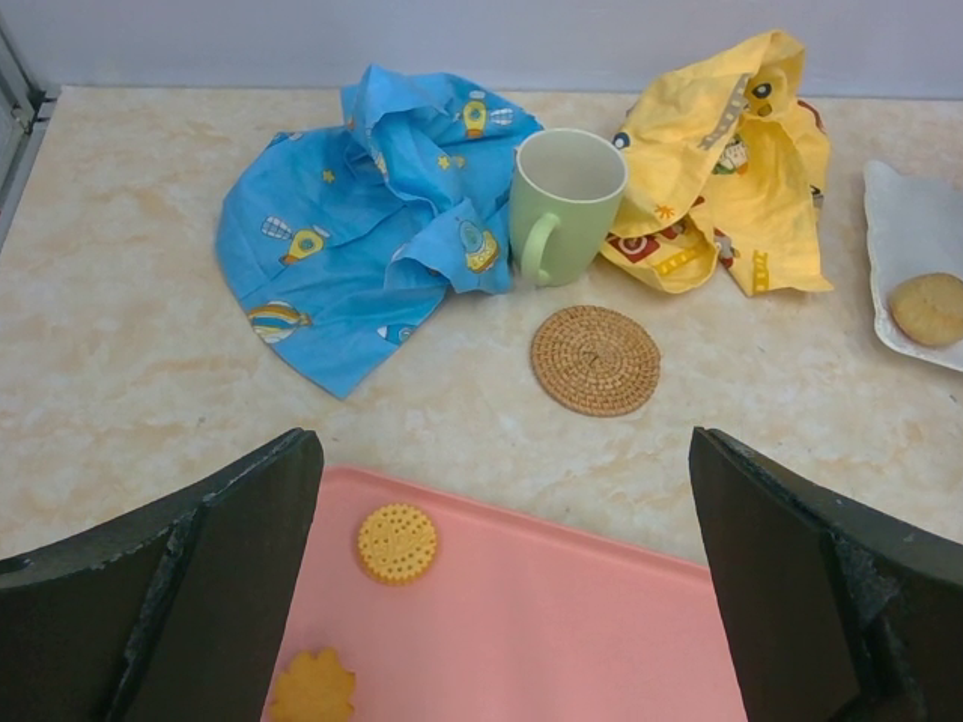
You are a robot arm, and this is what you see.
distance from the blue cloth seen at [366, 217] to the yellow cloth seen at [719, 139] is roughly 12 inches
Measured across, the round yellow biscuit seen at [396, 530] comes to 2 inches.
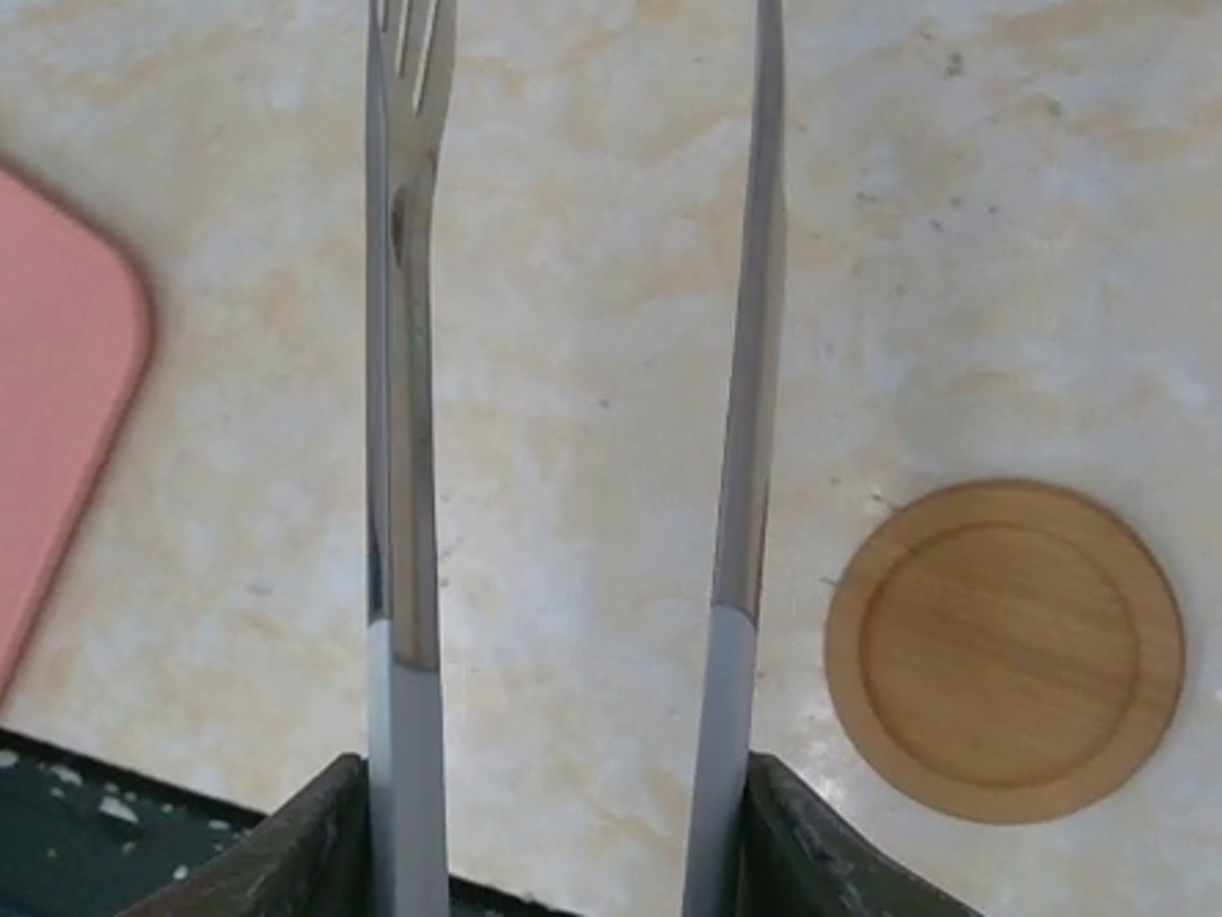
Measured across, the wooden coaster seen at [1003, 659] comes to 3 inches.
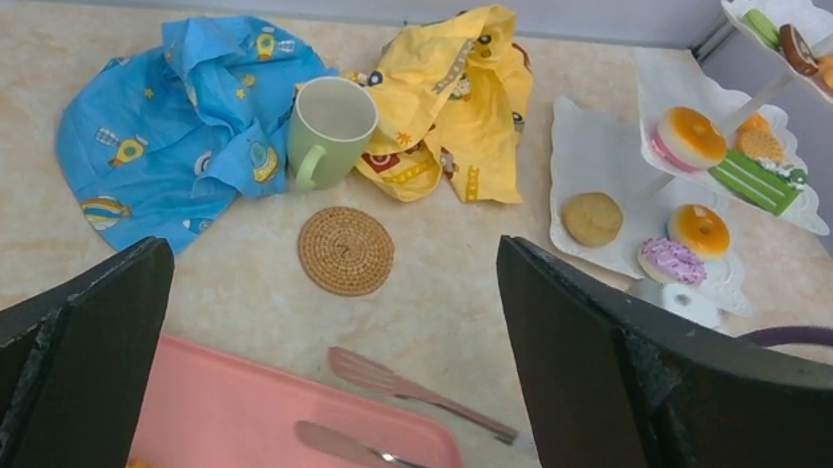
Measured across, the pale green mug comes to 3 inches.
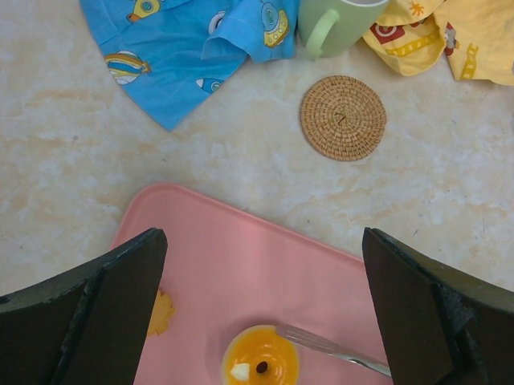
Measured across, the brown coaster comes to 4 inches.
